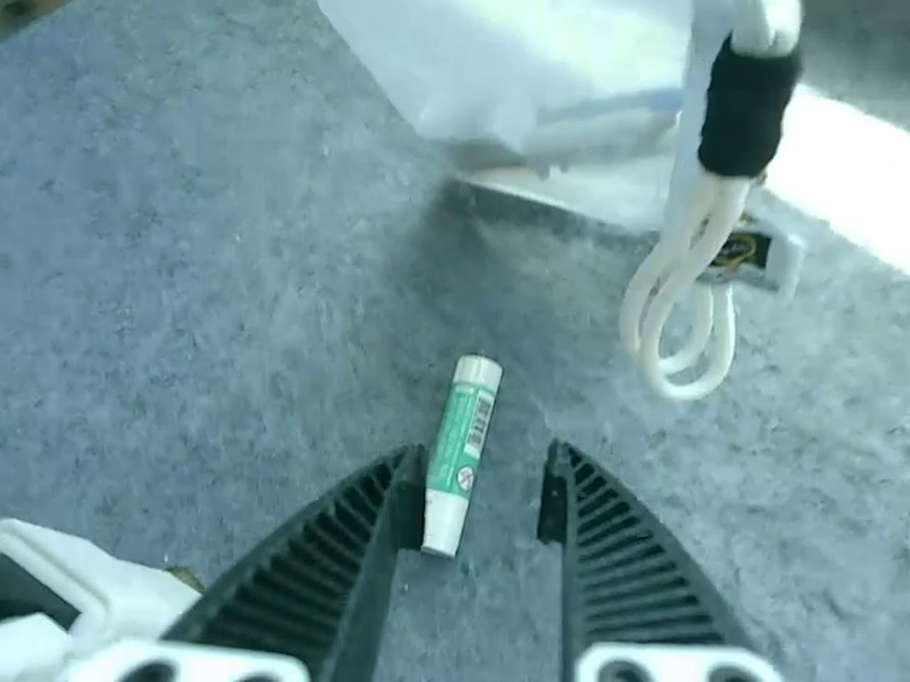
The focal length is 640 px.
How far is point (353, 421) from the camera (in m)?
0.286
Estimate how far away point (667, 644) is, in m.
0.079
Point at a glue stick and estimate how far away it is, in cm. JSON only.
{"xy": [462, 452], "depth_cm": 25.4}
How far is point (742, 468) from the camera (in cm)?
25.3
